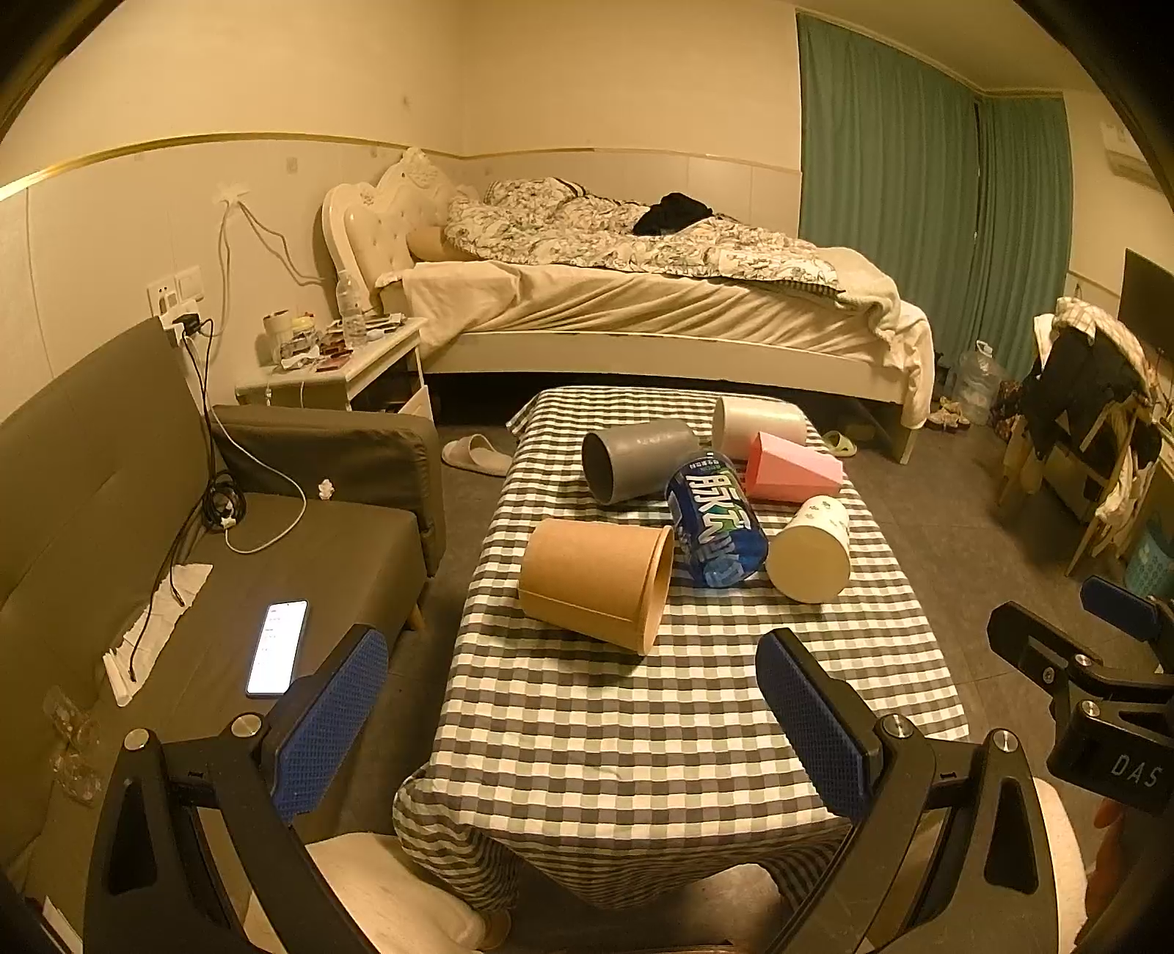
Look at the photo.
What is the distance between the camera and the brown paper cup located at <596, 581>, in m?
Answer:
It's about 0.273 meters away.
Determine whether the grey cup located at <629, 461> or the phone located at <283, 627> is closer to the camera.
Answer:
The grey cup is in front.
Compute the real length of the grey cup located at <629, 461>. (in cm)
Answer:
I'd put the grey cup located at <629, 461> at 11.5 centimeters.
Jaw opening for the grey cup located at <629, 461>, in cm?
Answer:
It's about 6.7 centimeters across.
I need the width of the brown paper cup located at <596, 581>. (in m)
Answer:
Around 0.073 meters across.
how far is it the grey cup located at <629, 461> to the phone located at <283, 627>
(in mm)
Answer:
I get 529 millimeters.
